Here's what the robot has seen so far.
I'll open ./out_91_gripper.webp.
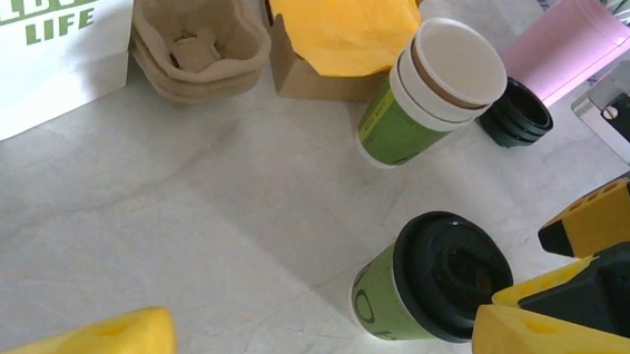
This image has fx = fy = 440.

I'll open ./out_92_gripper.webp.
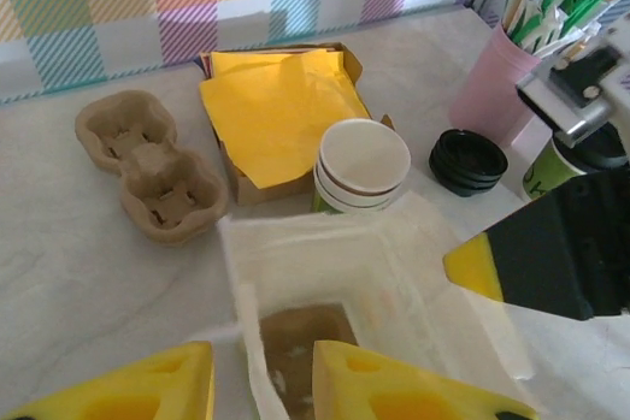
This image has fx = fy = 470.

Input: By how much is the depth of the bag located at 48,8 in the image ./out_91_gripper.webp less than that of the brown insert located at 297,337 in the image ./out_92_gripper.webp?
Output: 20.0 cm
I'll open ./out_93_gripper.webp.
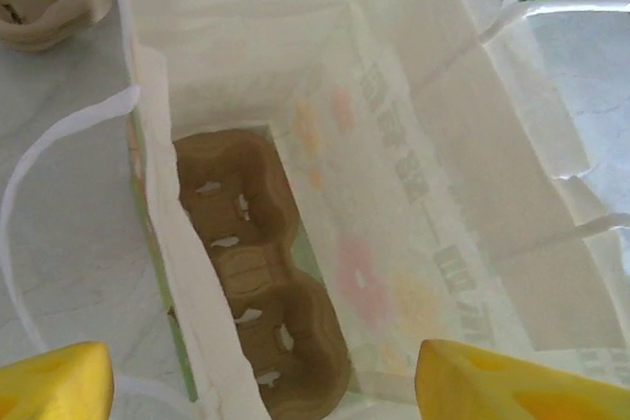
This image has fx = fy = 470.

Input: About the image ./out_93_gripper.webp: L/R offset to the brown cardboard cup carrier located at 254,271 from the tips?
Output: left by 0.4 cm
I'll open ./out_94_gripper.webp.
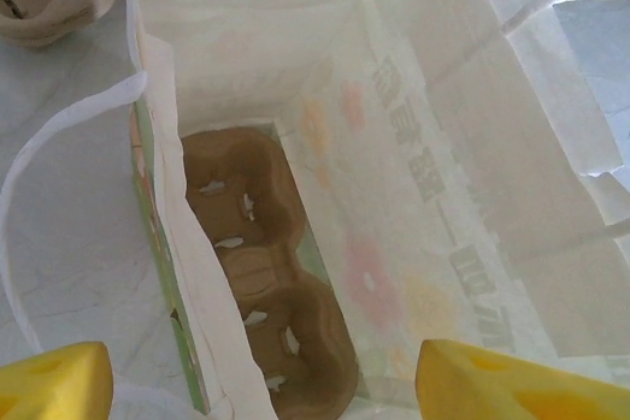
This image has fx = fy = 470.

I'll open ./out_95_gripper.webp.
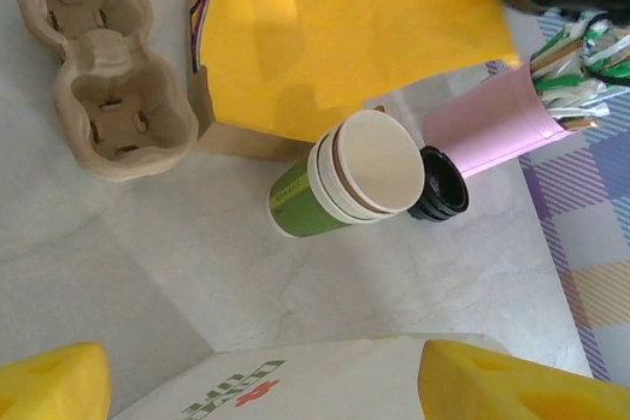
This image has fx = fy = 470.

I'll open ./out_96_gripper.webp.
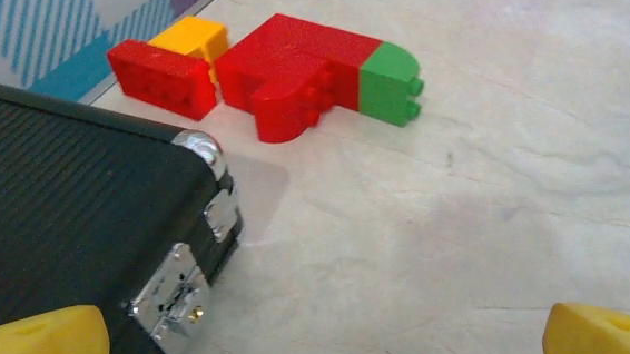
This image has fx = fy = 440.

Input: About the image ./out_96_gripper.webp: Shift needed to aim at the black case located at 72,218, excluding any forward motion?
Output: left by 7.5 cm, then up by 0.1 cm
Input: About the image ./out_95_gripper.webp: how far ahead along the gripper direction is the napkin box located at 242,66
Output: 41.1 cm
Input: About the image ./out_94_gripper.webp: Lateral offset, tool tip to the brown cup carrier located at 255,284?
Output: left by 0.3 cm
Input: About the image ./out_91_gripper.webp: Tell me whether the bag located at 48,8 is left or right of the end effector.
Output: left
